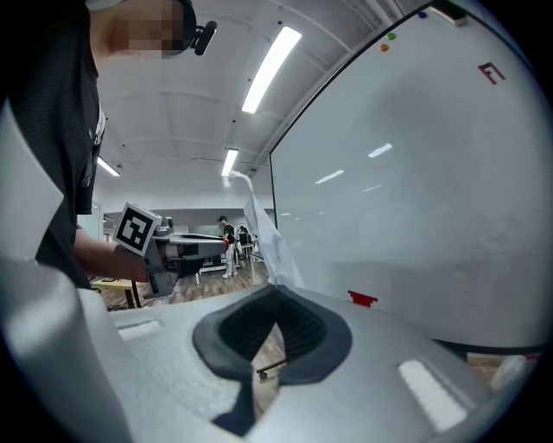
How far away from the viewer does pixel <219, 164> sit in cm?
Answer:
roughly 427 cm
How much more depth does pixel <251, 161> have than pixel <339, 131> in cm?
Answer:
roughly 402 cm
How far does the camera sit from pixel <313, 102> in cm?
Answer:
roughly 34 cm
quick q: pixel <334, 260> farther from cam than pixel <248, 116>?
Answer:
nope
From where this photo was taken, how far away is pixel <253, 121> in cm?
Answer:
roughly 270 cm
Estimate, in the real 3D scene, the distance from pixel <334, 260> to pixel <219, 164>. In cm, please.
Answer:
roughly 500 cm
